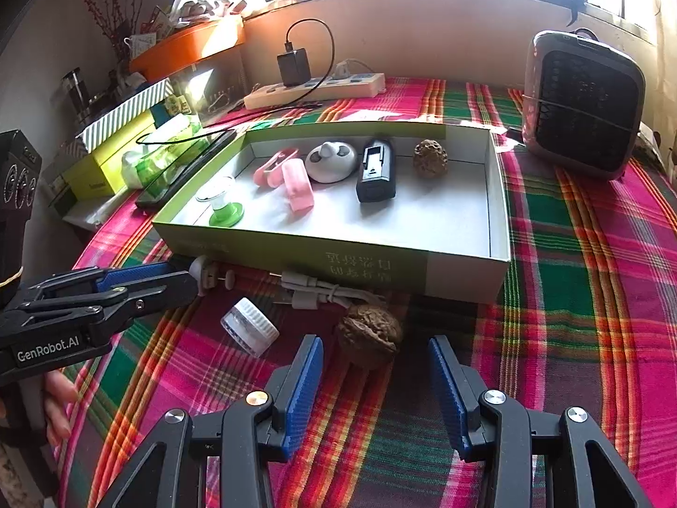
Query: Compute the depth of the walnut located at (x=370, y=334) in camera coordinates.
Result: 11.7 cm
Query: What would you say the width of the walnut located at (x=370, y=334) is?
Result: 2.8 cm
